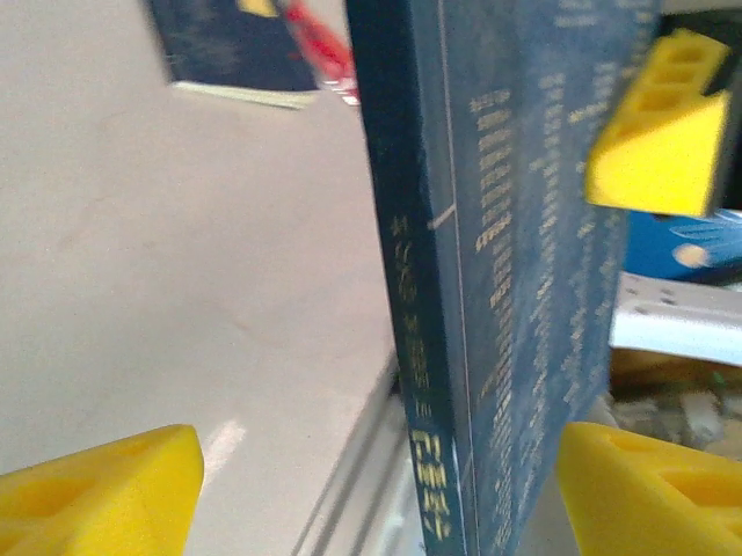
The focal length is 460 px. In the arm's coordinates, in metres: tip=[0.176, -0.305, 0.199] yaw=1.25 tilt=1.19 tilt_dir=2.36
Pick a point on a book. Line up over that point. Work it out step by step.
Book: pixel (233, 49)
Going straight down, the gripper lands at: (379, 446)
Offset right in the picture: about 0.010 m, after correcting for the viewing angle (in raw pixels, the point is left of the landing spot)
Offset up in the picture: about 0.316 m
Picture right, in the arm's axes = (cos(yaw), sin(yaw)) = (cos(1.25), sin(1.25)) = (0.315, 0.949)
Picture up, in the arm's axes = (-sin(yaw), cos(yaw)) = (-0.949, 0.315)
Move = offset right * picture right + offset up * picture up = 0.010 * (0.315, 0.949) + 0.316 * (-0.949, 0.315) = (-0.297, 0.109) m
New position = tip + move = (0.176, -0.305) + (-0.297, 0.109) = (-0.121, -0.196) m
Length of the move = sqrt((-0.297)^2 + 0.109^2) = 0.316 m
Lined up to begin with (within 0.02 m)? 0.316 >= 0.02, so no
